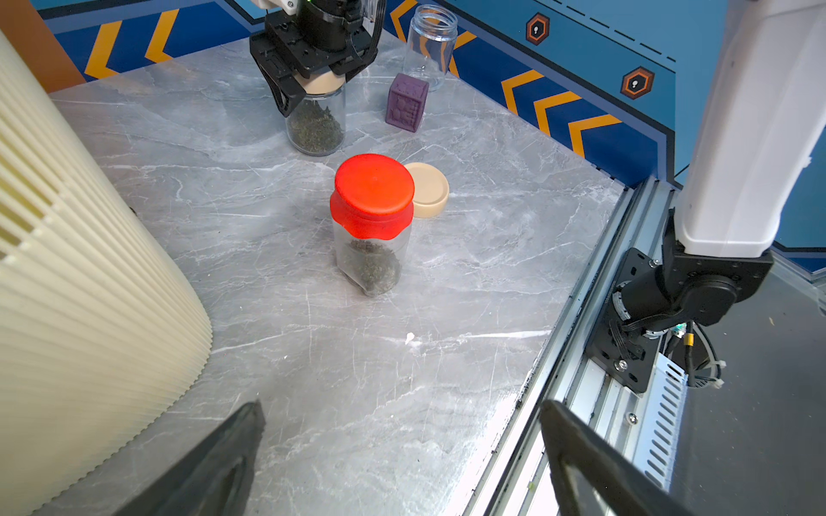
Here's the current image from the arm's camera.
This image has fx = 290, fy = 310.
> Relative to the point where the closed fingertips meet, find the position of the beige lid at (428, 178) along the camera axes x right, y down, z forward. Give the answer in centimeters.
3.5, -15.1, 31.8
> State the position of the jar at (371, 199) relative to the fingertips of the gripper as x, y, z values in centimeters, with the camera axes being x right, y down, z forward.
-2.5, -8.9, 12.8
